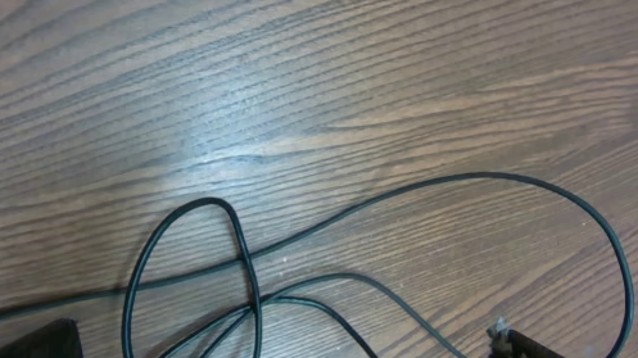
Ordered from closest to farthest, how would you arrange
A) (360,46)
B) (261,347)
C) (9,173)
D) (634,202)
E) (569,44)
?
1. (9,173)
2. (261,347)
3. (360,46)
4. (569,44)
5. (634,202)

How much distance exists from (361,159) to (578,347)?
282mm

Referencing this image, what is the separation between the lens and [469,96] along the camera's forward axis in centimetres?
35.4

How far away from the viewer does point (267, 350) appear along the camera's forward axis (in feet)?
0.953

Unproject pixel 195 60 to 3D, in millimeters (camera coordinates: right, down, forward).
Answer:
(-83, -79, 277)

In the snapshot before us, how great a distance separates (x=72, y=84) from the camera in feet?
0.820

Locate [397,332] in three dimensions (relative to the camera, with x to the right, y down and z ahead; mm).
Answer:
(61, 122, 327)

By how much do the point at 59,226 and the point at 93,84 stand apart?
0.091 m

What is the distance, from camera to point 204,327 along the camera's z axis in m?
0.274

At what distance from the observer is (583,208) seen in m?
0.398

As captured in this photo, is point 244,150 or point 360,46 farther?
point 360,46

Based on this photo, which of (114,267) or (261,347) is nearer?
(114,267)

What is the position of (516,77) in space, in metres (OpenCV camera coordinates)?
(0.169, -0.087, 0.372)

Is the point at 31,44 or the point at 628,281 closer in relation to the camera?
the point at 31,44

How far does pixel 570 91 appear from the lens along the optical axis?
39.4 cm

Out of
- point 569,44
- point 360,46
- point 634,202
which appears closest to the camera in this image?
point 360,46

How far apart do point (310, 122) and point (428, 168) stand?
10.5 cm

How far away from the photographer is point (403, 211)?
331 mm

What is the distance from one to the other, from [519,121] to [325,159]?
18.3cm

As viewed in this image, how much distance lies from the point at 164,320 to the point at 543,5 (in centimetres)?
40.4

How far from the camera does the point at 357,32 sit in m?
0.319

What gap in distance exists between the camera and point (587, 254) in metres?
0.400

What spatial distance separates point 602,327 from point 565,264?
0.080 meters
